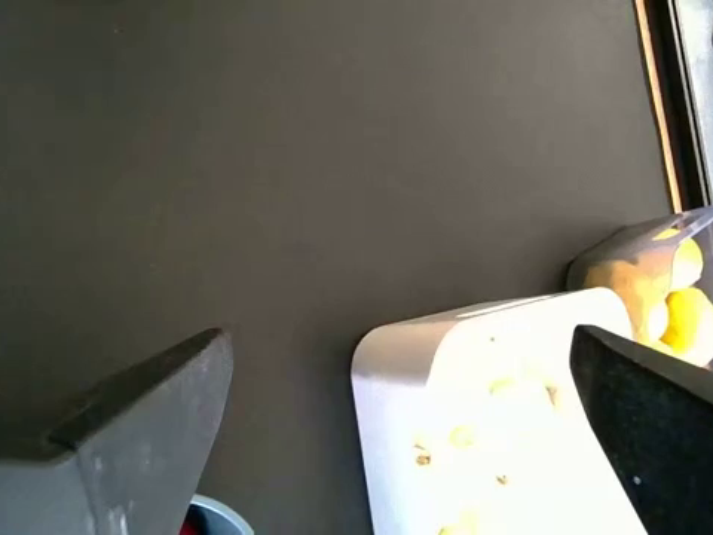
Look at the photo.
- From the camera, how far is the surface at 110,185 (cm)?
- The camera is 21.8 cm from the surface at 110,185.
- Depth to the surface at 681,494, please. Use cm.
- Somewhere near 7.5 cm.
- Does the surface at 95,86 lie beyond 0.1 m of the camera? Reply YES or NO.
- YES
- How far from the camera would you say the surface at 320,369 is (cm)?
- I'd say 26.0 cm.
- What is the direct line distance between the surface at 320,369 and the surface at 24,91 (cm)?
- Close to 18.6 cm.
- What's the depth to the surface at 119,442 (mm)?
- Maybe 66 mm.
